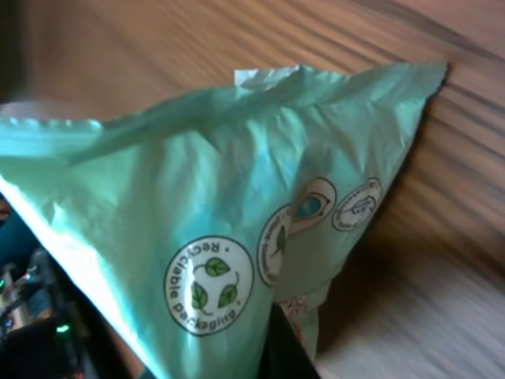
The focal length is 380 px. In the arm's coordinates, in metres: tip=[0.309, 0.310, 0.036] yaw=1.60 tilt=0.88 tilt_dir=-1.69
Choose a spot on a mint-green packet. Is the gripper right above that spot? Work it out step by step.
Mint-green packet: at (198, 201)
Going straight down, the gripper lands at: (293, 290)
Offset right in the picture ≈ 0.005 m, after correcting for the viewing angle (in raw pixels, the point is left of the landing spot)
Offset up in the picture ≈ 0.037 m
Picture right, in the arm's axes = (cos(yaw), sin(yaw)) = (cos(1.60), sin(1.60)) = (-0.029, 1.000)
Picture up, in the arm's axes = (-sin(yaw), cos(yaw)) = (-1.000, -0.029)
Move = offset right · picture right + offset up · picture up = 0.005 · (-0.029, 1.000) + 0.037 · (-1.000, -0.029) = (-0.037, 0.004) m
New position = tip + move = (0.309, 0.310) + (-0.037, 0.004) = (0.272, 0.314) m
Distance to move = √((-0.037)² + 0.004²) = 0.037 m
Lined up (within 0.02 m)? 0.037 ≥ 0.02, so no
